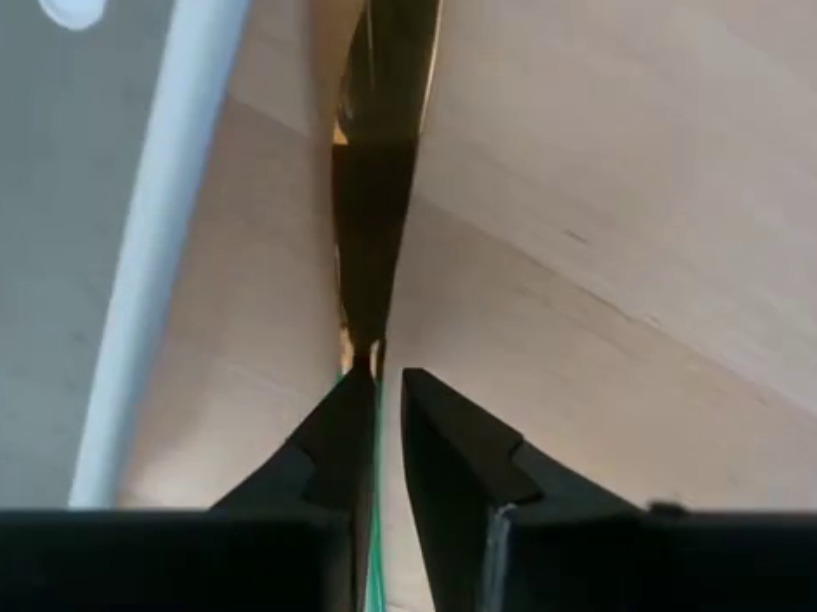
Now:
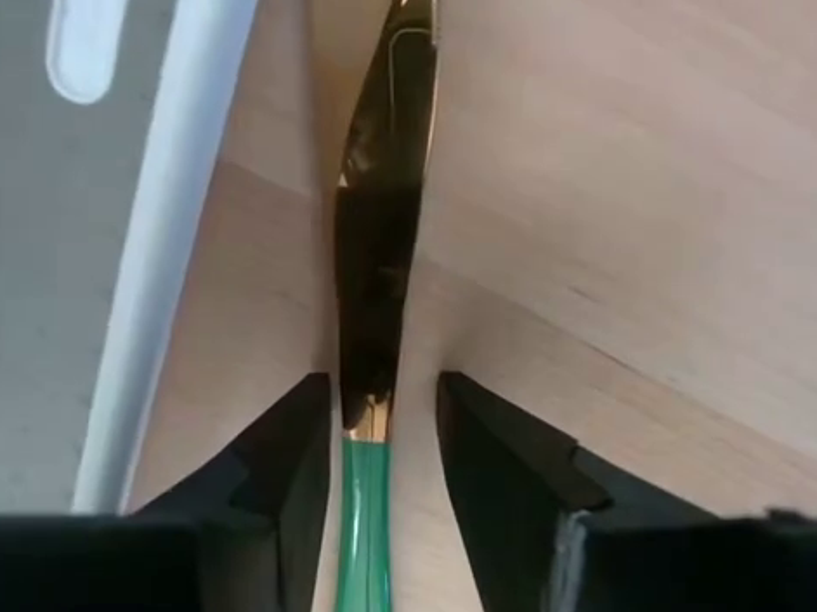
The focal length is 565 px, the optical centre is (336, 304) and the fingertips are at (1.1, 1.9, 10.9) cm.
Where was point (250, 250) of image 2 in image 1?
[252, 187]
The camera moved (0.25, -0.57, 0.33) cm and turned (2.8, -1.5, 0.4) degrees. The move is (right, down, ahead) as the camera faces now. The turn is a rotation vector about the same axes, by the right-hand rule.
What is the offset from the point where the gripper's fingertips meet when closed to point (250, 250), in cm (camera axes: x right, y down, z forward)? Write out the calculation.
In image 1: (252, 187)
Lens distortion: small
With the camera's turn undone = (252, 187) rotated by (-2.8, 1.5, -0.4) degrees = (267, 216)
Disparity in y = 216 - 250 = -34 px
Pixels from centre = 216 - 304 = -88 px
Depth = (focal length * move down - pixels from centre * move ahead) / disparity = (565 * (-0.57) - (-88) * 0.33) / (-34) = (-322.05 - (-29.04)) / (-34) = -293.01 / (-34) = 8.6 cm
Right of the camera = (x - centre x) * depth / focal length = (250 - 336) * 8.6 / 565 = -1.3 cm
Down from the camera = (y - centre y) * depth / focal length = (250 - 304) * 8.6 / 565 = -0.8 cm
From the fingertips = (right, down, depth) - fingertips = (-1.3, -0.8, 8.6) - (1.1, 1.9, 10.9) = (-2.4, -2.7, -2.3) cm
Is that point where the fingertips would close? no
